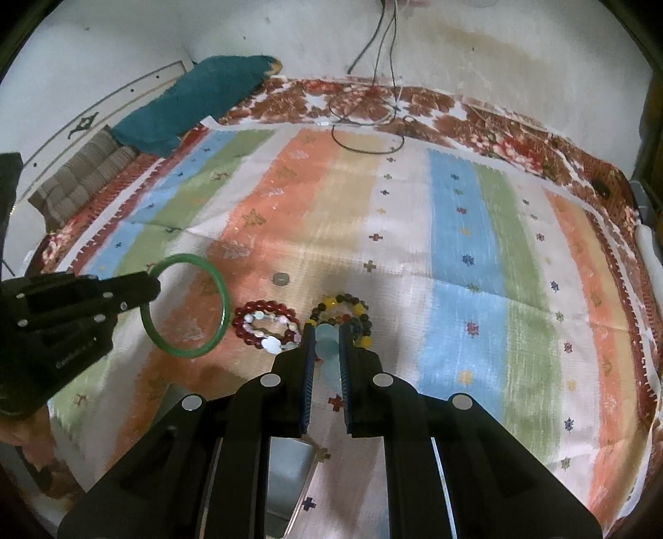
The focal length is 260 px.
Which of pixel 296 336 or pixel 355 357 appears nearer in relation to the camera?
pixel 355 357

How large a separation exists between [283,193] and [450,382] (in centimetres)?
37.7

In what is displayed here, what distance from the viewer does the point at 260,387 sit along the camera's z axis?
0.073 meters

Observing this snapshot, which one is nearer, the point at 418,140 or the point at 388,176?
the point at 388,176

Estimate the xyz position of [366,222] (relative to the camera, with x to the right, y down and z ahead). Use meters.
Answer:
(0.053, -0.074, 0.376)

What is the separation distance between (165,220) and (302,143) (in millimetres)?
336

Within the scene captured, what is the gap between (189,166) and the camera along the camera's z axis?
501mm

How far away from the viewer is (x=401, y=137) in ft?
1.815

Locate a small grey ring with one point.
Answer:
(281, 279)

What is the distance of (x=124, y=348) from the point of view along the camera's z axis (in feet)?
0.799

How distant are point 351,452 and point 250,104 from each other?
3.060 feet

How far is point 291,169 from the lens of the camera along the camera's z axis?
462mm

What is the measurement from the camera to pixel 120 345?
246mm

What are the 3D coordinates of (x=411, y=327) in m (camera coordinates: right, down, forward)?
(0.091, 0.064, 0.274)

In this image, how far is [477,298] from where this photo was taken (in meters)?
0.289

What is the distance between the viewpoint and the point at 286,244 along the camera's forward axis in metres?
0.352

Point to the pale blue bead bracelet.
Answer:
[327,353]

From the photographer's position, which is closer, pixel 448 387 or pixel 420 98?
pixel 448 387

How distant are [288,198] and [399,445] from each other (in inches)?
15.96
